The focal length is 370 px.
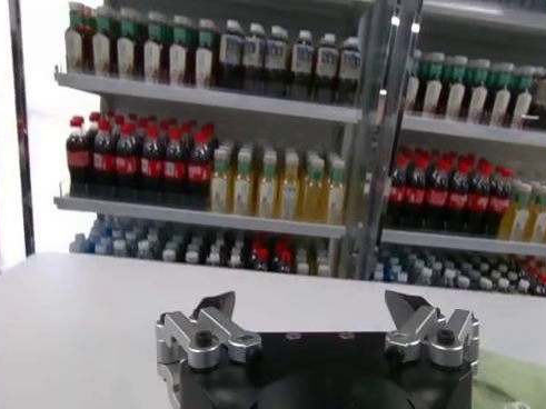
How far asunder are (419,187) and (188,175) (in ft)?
2.353

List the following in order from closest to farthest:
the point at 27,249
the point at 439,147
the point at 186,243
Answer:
the point at 27,249
the point at 186,243
the point at 439,147

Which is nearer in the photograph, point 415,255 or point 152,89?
point 152,89

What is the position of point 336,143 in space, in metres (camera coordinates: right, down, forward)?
(0.250, -0.237, 1.436)

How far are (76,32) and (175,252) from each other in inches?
27.04

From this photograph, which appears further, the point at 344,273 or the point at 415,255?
the point at 415,255

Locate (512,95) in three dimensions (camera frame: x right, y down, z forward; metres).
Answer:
(0.747, -0.341, 1.108)

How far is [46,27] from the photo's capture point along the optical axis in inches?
62.72

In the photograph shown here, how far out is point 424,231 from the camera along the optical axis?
3.784 feet

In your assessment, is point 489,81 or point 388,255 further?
point 388,255

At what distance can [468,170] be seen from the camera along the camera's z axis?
3.703 ft

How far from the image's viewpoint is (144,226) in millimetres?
1308

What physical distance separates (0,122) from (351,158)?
1610 millimetres

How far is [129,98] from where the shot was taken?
1.392 m

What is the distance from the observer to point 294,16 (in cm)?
132.0

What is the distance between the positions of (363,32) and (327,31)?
0.759 feet

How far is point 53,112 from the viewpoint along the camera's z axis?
1.674 metres

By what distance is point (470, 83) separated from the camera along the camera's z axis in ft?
3.627

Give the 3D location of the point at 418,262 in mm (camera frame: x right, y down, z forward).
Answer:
(505, 202, 1243)

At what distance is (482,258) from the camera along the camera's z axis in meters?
1.396

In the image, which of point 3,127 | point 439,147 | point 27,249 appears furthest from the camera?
point 3,127

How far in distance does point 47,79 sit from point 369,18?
4.561 ft

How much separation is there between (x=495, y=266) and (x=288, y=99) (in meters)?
0.991
